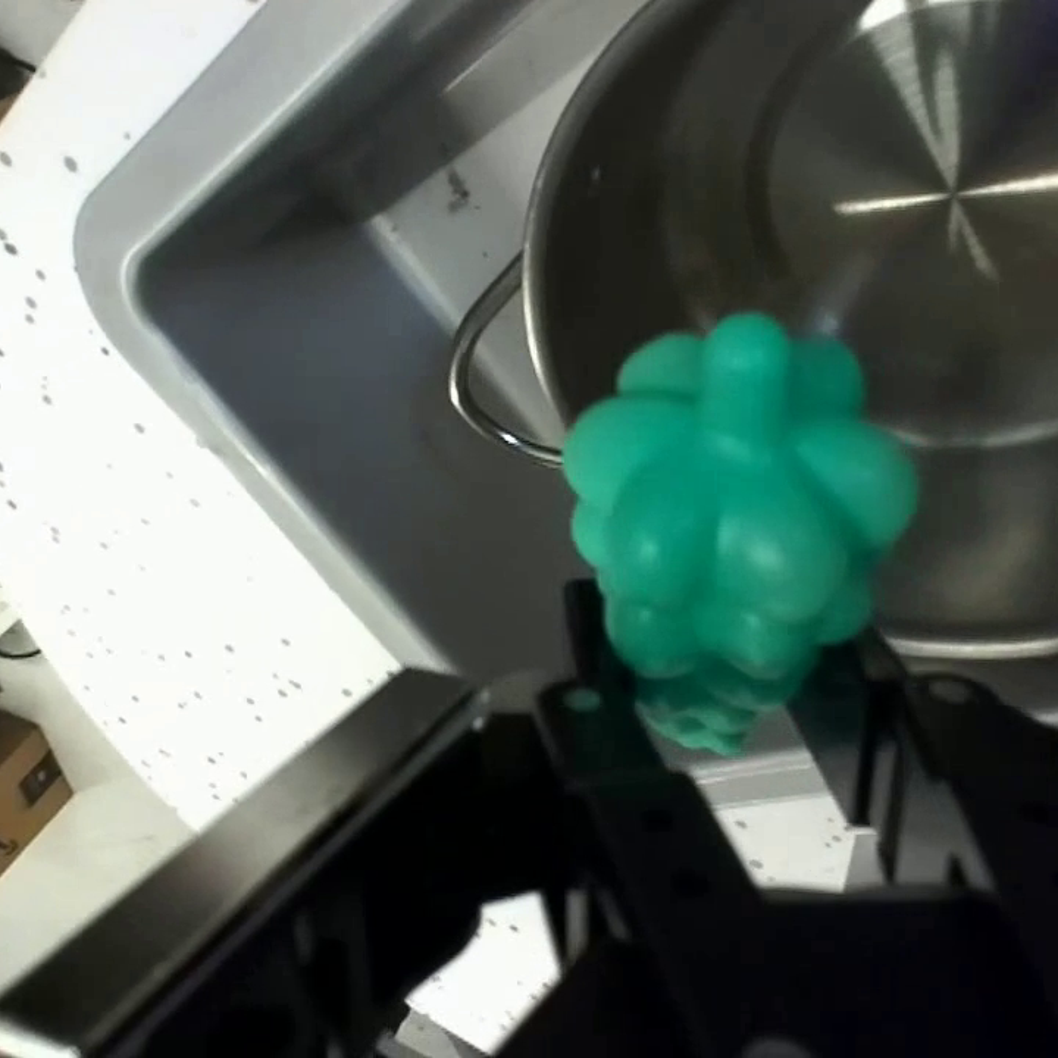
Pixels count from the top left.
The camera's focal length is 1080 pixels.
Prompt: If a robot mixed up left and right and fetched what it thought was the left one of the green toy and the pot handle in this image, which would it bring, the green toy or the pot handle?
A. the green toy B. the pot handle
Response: A. the green toy

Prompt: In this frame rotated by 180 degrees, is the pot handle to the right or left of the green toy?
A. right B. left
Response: A. right

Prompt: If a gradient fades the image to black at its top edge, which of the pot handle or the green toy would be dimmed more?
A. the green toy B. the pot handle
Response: B. the pot handle

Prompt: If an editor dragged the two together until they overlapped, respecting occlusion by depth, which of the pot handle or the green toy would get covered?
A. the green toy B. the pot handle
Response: B. the pot handle

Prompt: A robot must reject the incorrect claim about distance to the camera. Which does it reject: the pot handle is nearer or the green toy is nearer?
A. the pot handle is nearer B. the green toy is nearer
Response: A. the pot handle is nearer

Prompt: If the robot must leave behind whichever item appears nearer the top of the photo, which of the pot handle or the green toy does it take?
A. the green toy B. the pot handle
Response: A. the green toy

